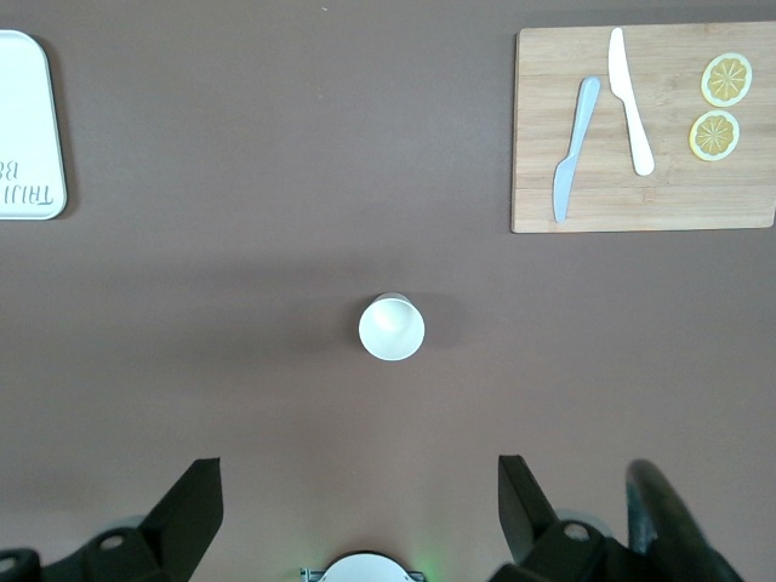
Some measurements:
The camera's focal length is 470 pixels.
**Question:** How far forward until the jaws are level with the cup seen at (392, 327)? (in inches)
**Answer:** 16.0 inches

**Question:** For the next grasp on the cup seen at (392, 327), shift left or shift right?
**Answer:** Right

